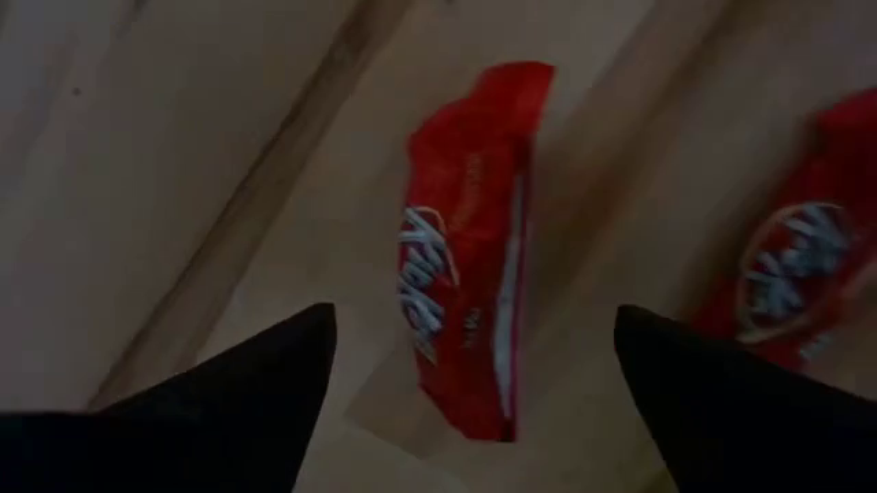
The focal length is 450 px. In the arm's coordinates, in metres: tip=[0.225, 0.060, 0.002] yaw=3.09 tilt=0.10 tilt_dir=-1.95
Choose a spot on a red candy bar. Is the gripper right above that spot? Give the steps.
Red candy bar: pixel (473, 247)
Going straight down, the gripper lands at: (482, 328)
Offset right in the image ~ -0.003 m
Offset up in the image ~ 0.024 m
Image right, in the arm's axes = (cos(yaw), sin(yaw)) = (cos(3.09), sin(3.09)) = (-0.999, 0.052)
Image up, in the arm's axes = (-sin(yaw), cos(yaw)) = (-0.052, -0.999)
Move = offset right * image right + offset up * image up = -0.003 * (-0.999, 0.052) + 0.024 * (-0.052, -0.999) = (0.002, -0.024) m
Goal = tip + move = (0.225, 0.060) + (0.002, -0.024) = (0.227, 0.036) m
Length of the move = sqrt(0.002**2 + (-0.024)**2) = 0.024 m
Lined up (within 0.02 m)? 0.024 >= 0.02, so no
